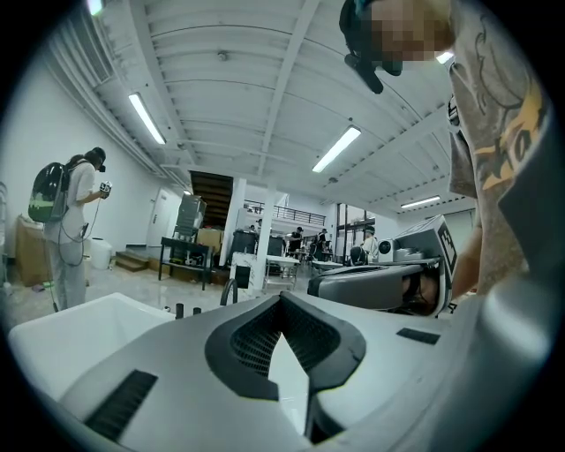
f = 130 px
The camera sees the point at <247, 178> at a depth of 332.3 cm.
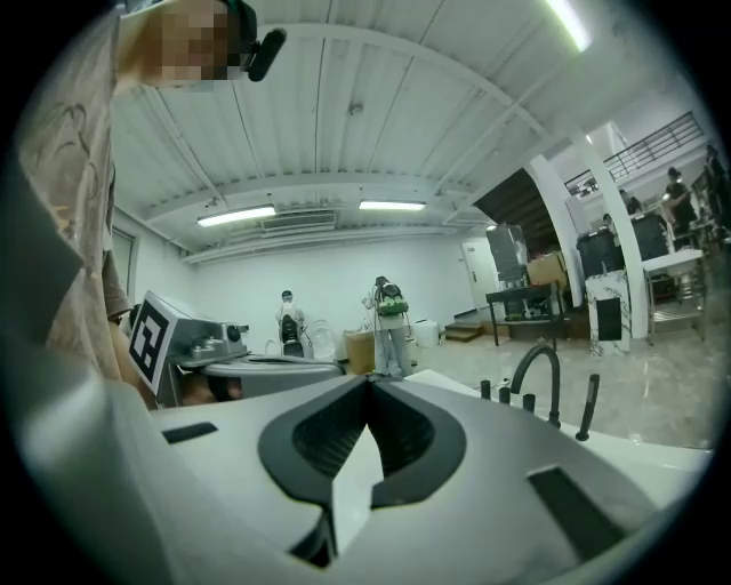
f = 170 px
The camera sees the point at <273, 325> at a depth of 316.8 cm.
